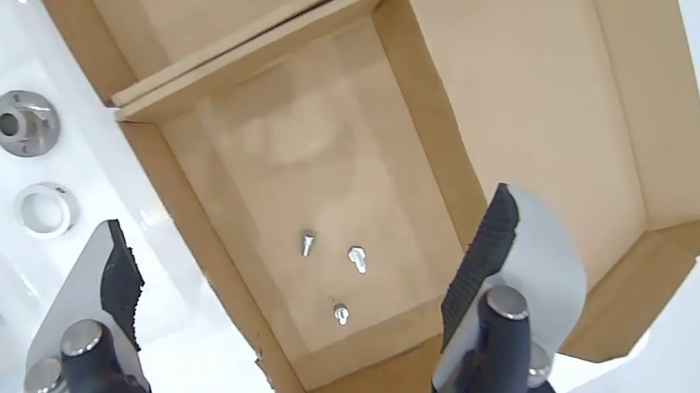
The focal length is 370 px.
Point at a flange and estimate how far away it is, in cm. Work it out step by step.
Location: (25, 121)
Endpoints: (25, 91), (25, 158)
Span in the image = 158 − 91 = 67 px
Real span ≈ 5.5 cm
Distance = focal length × real span ÷ span in the image = 370 × 5.5 ÷ 67 = 30.4 cm
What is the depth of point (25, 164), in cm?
32.1
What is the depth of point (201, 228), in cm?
30.9
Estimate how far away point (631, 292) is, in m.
0.310
